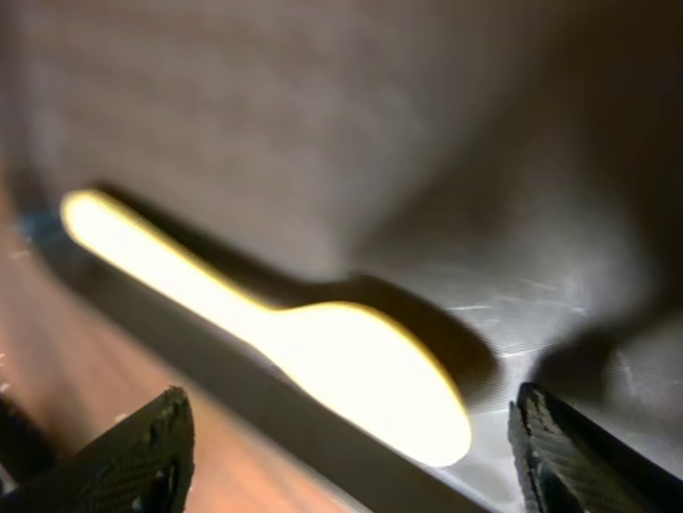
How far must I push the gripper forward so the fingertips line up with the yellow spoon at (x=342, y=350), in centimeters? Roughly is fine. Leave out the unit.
2

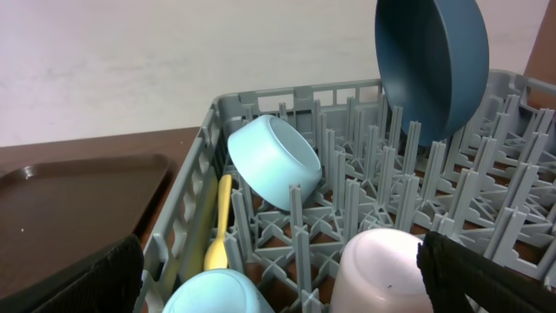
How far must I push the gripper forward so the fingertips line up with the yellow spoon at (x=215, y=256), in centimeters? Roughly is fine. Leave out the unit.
14

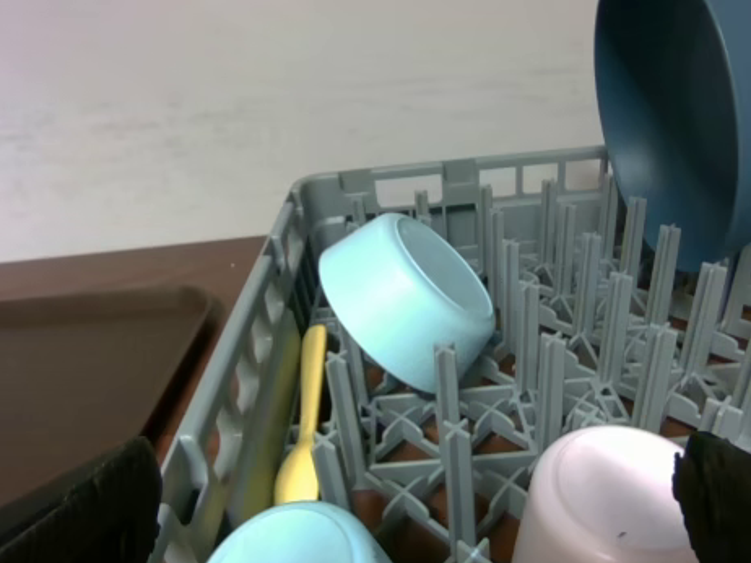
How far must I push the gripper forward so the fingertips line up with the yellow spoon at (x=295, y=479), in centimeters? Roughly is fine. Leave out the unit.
14

